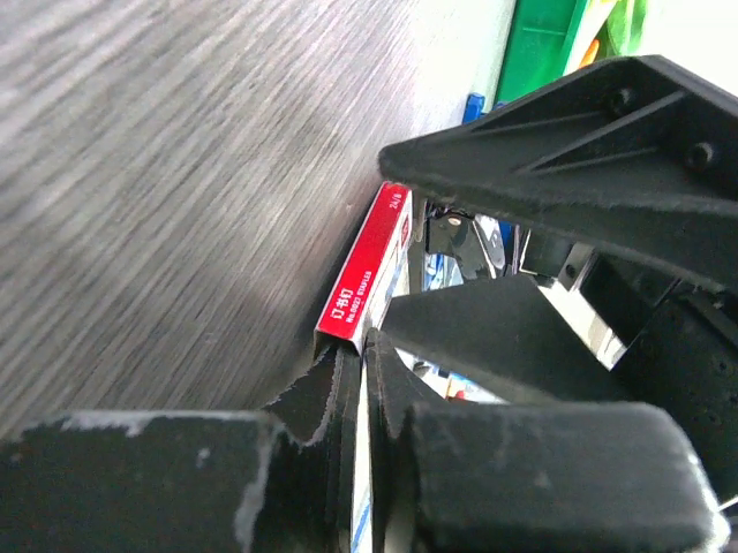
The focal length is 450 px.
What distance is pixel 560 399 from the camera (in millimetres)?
151

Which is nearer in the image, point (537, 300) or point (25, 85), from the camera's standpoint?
point (25, 85)

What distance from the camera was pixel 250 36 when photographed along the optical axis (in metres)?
0.069

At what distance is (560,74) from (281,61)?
455 millimetres

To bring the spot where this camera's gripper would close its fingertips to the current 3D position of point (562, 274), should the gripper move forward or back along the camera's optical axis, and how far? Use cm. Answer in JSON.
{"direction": "forward", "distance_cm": 4.6}

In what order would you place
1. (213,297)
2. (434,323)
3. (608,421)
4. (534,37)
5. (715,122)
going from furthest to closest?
1. (534,37)
2. (434,323)
3. (715,122)
4. (213,297)
5. (608,421)

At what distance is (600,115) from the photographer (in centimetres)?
13.4

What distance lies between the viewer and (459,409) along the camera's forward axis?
0.115 ft

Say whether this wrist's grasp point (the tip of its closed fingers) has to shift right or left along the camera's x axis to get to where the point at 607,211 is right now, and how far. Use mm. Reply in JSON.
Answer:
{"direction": "right", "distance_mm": 57}

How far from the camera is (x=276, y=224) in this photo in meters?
0.095

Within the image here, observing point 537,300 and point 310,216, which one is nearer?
point 310,216

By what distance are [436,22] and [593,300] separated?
12.6cm

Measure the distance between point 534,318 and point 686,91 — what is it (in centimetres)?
8.9

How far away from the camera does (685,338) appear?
0.135m

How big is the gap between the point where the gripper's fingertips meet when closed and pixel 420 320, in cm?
3.1

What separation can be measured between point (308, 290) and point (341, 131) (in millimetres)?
42

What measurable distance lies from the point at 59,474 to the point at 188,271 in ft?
0.142

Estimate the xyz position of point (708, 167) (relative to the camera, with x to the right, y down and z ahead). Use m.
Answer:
(0.085, -0.028, 0.112)

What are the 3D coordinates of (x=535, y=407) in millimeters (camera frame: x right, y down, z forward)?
(13, 10, 35)

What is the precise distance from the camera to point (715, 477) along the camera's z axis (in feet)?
0.441

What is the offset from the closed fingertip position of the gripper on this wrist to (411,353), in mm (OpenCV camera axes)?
(18, 9, 15)

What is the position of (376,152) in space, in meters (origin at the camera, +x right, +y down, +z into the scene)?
(0.002, -0.041, 0.146)

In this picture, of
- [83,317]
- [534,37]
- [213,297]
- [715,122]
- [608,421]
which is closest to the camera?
[608,421]

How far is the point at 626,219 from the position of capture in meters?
0.102

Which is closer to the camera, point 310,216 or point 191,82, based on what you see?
point 191,82

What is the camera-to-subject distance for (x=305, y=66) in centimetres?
8.7

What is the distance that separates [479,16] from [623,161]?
18.3cm
